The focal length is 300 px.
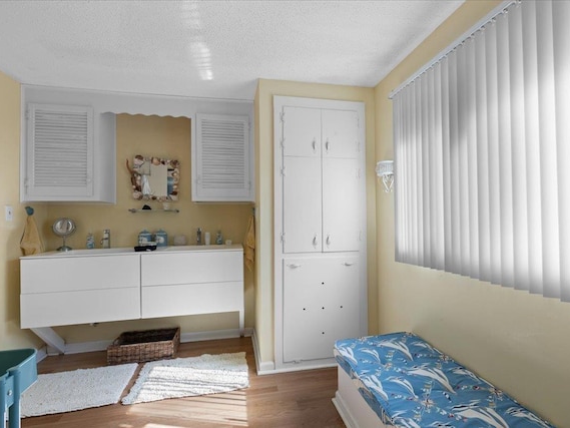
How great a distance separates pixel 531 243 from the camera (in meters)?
1.22

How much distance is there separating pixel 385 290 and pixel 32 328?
3.18 m

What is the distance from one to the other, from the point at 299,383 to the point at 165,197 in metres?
2.28

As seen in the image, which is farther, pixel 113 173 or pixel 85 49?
pixel 113 173

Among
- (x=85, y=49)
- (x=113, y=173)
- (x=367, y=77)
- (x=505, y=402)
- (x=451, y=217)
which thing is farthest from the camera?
(x=113, y=173)

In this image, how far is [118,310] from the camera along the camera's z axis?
2.79 meters

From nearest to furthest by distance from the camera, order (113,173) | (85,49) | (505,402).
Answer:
1. (505,402)
2. (85,49)
3. (113,173)

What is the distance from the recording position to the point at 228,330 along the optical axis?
3.42 meters

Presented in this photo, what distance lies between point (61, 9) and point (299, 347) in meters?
2.91

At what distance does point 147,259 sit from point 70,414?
4.06ft

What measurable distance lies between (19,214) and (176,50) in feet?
6.92

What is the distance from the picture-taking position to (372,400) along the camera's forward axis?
147 cm

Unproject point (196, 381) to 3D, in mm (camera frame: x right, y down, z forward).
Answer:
(-730, 1392, 2480)

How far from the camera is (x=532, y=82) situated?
3.97ft

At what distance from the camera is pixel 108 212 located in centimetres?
324

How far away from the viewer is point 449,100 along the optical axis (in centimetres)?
169

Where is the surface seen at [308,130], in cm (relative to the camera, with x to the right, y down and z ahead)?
(21, -75, 265)

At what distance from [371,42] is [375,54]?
0.56 feet

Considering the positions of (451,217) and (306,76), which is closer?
(451,217)

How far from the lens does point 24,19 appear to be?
6.09 ft

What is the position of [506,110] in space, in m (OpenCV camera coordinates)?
(1.02, -0.48, 1.33)

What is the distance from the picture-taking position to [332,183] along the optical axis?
2684 millimetres
